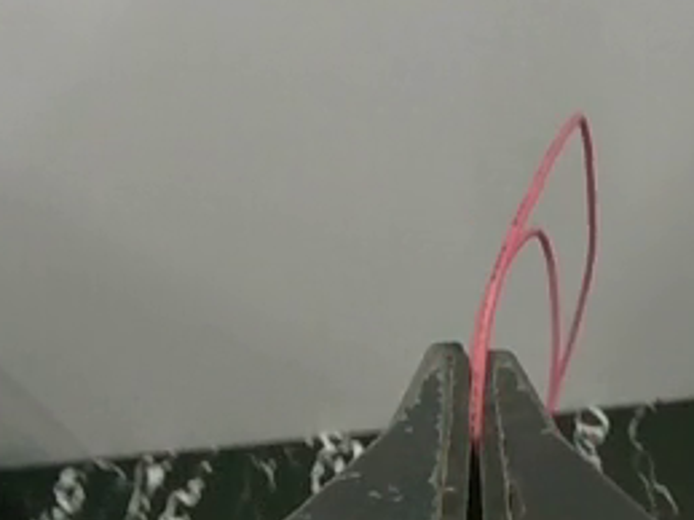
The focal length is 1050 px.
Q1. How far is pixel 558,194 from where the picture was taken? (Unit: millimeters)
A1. Pixel 558,194 sits about 713 mm away.

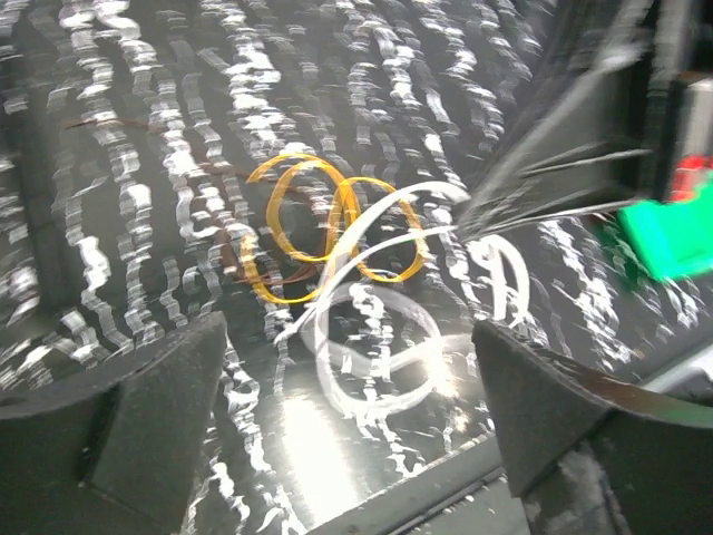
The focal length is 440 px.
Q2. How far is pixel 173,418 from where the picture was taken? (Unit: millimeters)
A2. Pixel 173,418 sits about 103 mm away.

